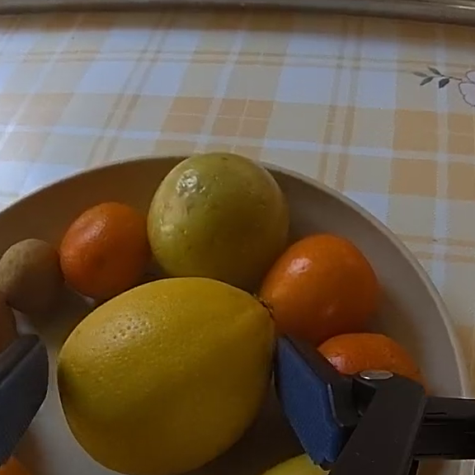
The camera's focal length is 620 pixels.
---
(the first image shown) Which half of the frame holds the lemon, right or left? Left.
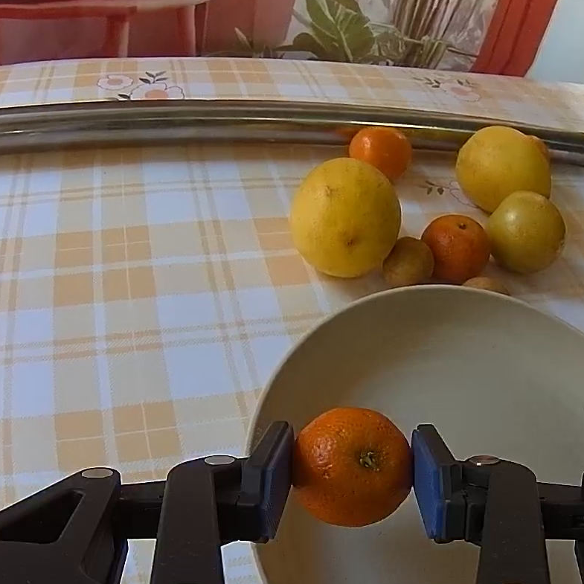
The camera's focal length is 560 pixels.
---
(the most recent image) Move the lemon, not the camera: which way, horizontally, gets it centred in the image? Left.
